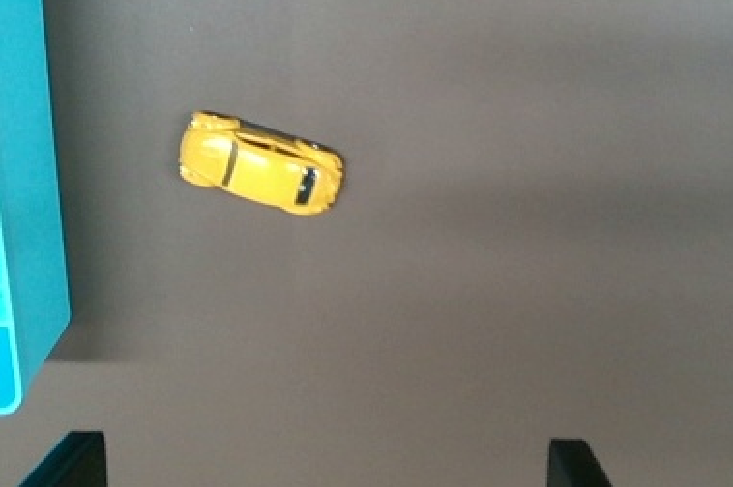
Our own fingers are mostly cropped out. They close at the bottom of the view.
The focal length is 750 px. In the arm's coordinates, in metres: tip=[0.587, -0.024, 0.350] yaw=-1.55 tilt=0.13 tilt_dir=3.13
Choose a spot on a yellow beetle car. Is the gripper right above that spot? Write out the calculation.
Yellow beetle car: at (263, 165)
Spot straight below the gripper: (361, 179)
Offset right in the picture: about -0.060 m
Offset up in the picture: about 0.016 m
Picture right, in the arm's axes = (cos(yaw), sin(yaw)) = (cos(-1.55), sin(-1.55)) = (0.021, -1.000)
Picture up, in the arm's axes = (-sin(yaw), cos(yaw)) = (1.000, 0.021)
Move = offset right * picture right + offset up * picture up = -0.060 * (0.021, -1.000) + 0.016 * (1.000, 0.021) = (0.015, 0.060) m
New position = tip + move = (0.587, -0.024) + (0.015, 0.060) = (0.602, 0.036) m
Length of the move = sqrt(0.015^2 + 0.060^2) = 0.062 m
Lined up (within 0.02 m)? 0.062 >= 0.02, so no
